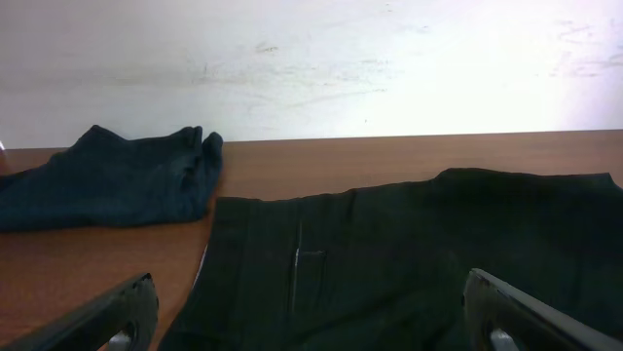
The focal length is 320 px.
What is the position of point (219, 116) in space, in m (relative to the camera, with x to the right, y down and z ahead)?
(-0.181, -0.115, 0.610)

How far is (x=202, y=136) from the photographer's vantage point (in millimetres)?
627

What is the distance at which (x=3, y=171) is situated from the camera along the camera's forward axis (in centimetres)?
53.7

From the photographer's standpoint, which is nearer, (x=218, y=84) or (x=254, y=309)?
(x=254, y=309)

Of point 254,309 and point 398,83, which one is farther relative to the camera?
point 398,83

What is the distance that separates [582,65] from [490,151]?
0.255 m

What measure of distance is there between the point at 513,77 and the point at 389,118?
0.246 meters

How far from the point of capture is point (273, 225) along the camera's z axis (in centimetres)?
39.3

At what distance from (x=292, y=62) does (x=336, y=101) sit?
0.360ft

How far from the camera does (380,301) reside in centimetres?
29.5

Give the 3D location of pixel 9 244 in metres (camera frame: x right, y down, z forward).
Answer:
(-0.361, 0.080, 0.372)

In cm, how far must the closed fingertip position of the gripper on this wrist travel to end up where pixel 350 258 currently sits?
26.0

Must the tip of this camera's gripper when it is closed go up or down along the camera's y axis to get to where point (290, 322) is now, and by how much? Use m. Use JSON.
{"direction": "down", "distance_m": 0.094}

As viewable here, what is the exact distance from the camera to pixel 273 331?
0.879 feet

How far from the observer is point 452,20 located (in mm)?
550

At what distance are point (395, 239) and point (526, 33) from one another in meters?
0.481

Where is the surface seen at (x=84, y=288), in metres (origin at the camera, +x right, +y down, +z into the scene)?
(-0.229, 0.112, 0.313)

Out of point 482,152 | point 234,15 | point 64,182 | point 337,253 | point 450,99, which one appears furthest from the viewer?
point 450,99

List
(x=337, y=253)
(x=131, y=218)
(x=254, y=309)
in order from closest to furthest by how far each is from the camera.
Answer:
(x=254, y=309), (x=337, y=253), (x=131, y=218)

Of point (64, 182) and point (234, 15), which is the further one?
point (234, 15)

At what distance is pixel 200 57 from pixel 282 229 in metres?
0.362

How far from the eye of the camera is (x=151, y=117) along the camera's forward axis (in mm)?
603

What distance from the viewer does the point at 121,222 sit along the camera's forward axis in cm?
38.8

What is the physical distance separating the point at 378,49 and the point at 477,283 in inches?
21.58

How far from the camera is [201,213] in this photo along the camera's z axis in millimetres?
408

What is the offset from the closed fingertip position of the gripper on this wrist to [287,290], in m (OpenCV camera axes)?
(-0.024, 0.077, 0.212)

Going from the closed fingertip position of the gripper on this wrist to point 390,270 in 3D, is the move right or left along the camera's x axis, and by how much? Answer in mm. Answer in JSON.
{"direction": "right", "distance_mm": 82}
